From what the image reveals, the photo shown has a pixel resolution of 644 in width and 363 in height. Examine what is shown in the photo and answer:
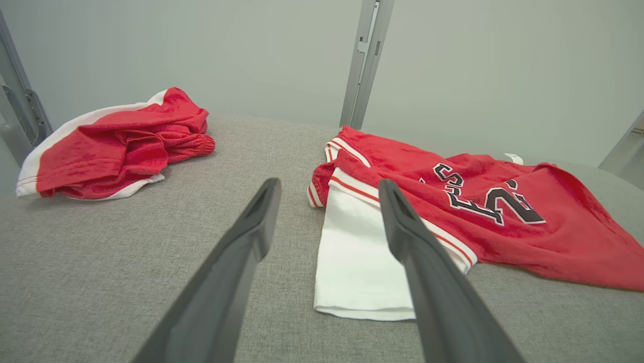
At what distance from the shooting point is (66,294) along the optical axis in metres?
0.16

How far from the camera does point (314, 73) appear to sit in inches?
27.53

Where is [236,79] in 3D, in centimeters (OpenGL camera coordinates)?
(-24.6, 27.4, -70.6)

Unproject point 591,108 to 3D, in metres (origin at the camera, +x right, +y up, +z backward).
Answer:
(0.885, 0.214, -0.747)

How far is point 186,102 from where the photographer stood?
1.185ft

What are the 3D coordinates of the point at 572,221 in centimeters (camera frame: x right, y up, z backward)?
(31.6, -5.9, -29.2)

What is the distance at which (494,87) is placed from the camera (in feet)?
2.36

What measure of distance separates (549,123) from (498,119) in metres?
0.18

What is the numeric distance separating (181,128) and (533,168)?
546mm

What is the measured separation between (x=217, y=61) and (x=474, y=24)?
0.70 m

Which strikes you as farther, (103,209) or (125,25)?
(125,25)

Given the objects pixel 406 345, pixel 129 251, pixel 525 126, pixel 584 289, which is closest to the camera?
pixel 406 345

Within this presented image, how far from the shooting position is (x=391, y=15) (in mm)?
619

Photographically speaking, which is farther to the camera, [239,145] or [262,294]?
[239,145]

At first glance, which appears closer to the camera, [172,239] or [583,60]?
[172,239]

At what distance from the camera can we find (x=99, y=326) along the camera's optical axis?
152 millimetres

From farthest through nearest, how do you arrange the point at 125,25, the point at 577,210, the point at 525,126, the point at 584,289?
the point at 525,126 → the point at 125,25 → the point at 577,210 → the point at 584,289

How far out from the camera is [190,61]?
67.8cm

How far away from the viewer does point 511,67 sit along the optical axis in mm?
685

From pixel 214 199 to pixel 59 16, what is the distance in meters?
0.82

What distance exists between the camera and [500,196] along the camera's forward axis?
28.6 centimetres

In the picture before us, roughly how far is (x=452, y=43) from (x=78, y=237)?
833mm

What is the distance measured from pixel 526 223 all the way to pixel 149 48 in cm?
90.5
